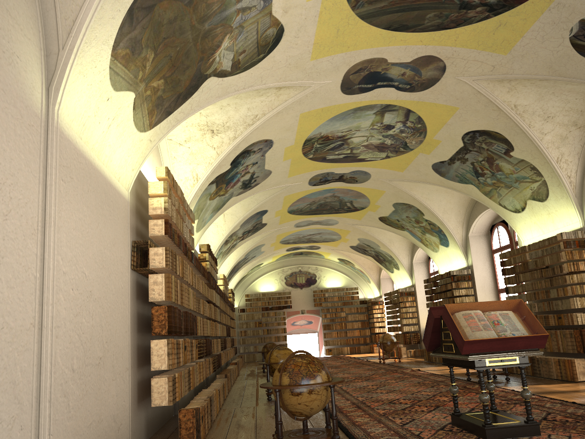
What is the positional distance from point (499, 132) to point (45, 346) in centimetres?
1261

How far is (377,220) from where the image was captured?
83.0 ft

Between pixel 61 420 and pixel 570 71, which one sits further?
pixel 570 71

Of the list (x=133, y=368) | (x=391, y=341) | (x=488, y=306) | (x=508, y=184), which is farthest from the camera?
(x=391, y=341)

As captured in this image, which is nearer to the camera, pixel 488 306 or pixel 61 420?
pixel 61 420

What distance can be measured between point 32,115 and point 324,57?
6.87 m

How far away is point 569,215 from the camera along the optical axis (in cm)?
1432

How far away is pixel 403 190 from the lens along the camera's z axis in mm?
20292

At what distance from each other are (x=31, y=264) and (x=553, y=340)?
45.1 feet

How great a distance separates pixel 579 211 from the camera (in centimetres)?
1395

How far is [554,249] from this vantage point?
13.9 metres

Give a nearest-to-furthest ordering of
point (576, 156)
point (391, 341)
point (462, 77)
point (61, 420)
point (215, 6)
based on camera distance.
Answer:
point (61, 420), point (215, 6), point (462, 77), point (576, 156), point (391, 341)

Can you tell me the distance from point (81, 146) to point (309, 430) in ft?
17.0

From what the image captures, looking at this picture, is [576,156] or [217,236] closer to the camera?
[576,156]

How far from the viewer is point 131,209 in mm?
8959

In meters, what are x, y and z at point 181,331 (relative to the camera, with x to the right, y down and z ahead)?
(-2.12, 1.95, 9.73)

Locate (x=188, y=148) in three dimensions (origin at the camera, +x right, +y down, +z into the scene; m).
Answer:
(-2.56, -1.98, 12.43)

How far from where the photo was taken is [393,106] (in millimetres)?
13592

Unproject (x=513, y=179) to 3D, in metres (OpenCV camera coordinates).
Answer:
(6.75, -1.52, 15.44)

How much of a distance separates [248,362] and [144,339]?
27953 mm

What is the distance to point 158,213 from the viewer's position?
29.1ft

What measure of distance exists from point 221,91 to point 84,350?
5647mm

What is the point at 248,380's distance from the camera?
67.6 ft
